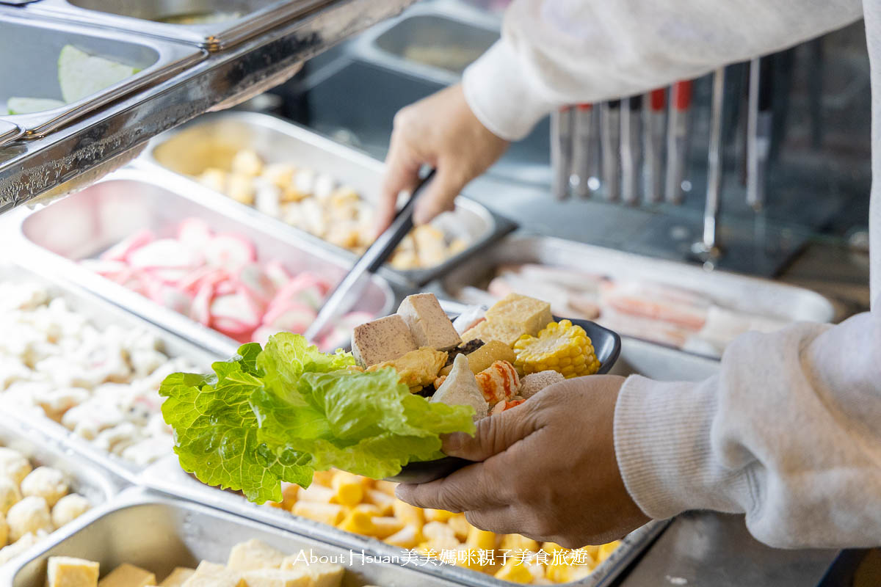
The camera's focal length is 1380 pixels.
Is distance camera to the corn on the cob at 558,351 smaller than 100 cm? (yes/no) yes
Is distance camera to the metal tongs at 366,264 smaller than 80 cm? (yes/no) no
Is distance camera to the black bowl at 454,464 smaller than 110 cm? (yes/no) yes
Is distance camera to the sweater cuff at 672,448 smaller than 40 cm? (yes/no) no
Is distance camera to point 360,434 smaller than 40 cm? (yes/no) no
